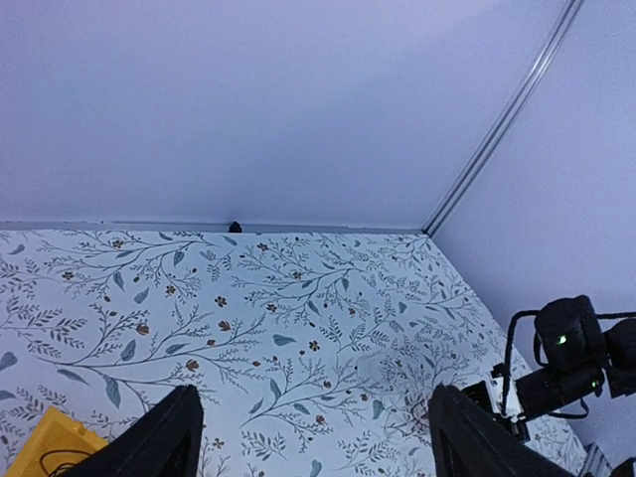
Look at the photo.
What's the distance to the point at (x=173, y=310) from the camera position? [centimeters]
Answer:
About 39.9 cm.
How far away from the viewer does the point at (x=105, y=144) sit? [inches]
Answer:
I'd estimate 15.1 in.
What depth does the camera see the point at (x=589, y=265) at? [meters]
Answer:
0.567 m.
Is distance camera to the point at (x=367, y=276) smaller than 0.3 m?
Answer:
Nope
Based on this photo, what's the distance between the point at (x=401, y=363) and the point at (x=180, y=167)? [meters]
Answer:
~0.450 m
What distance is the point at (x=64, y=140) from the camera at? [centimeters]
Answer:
Close to 34.8 cm.
